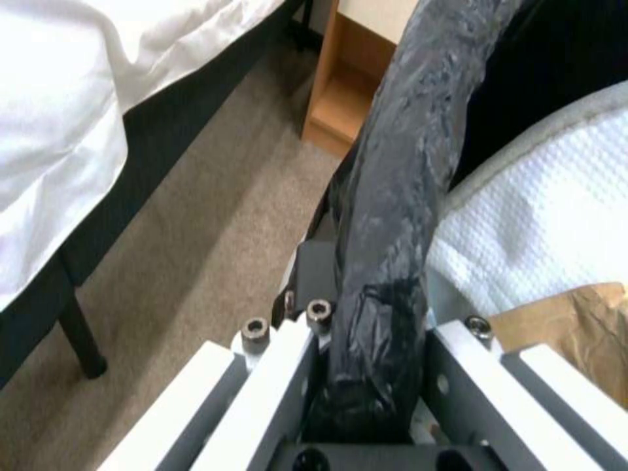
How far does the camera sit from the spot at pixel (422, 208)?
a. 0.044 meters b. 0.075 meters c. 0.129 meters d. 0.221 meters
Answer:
b. 0.075 meters
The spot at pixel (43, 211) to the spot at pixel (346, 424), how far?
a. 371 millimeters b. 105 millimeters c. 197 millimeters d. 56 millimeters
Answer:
c. 197 millimeters
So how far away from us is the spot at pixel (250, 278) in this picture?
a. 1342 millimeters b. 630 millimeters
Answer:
b. 630 millimeters
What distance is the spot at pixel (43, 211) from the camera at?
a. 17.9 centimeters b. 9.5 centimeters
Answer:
a. 17.9 centimeters
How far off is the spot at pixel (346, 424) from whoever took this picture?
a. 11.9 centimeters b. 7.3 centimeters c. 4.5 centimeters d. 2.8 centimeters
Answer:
b. 7.3 centimeters
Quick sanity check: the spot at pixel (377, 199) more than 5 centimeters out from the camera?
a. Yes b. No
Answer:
a. Yes
